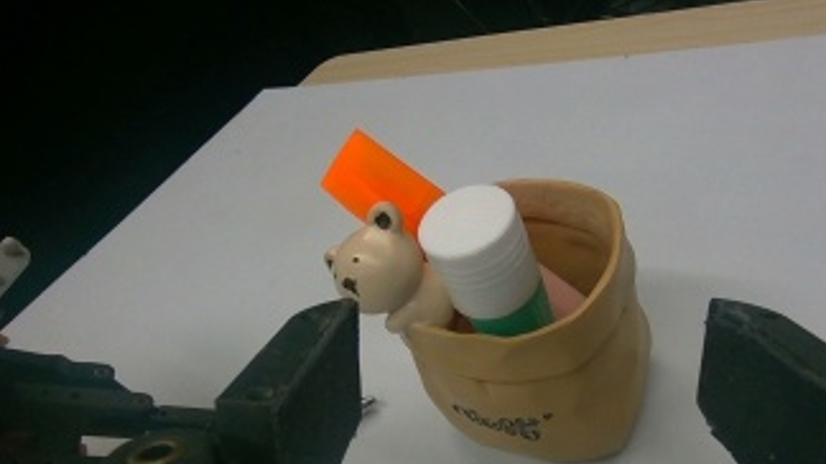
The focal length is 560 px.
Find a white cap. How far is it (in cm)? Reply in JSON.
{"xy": [472, 233], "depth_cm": 13.3}
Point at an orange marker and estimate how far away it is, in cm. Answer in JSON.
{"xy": [370, 177], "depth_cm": 16.3}
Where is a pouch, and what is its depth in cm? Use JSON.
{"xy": [536, 391], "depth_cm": 15.9}
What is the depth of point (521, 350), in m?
0.15
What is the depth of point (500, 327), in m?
0.15
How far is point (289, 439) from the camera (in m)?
0.07
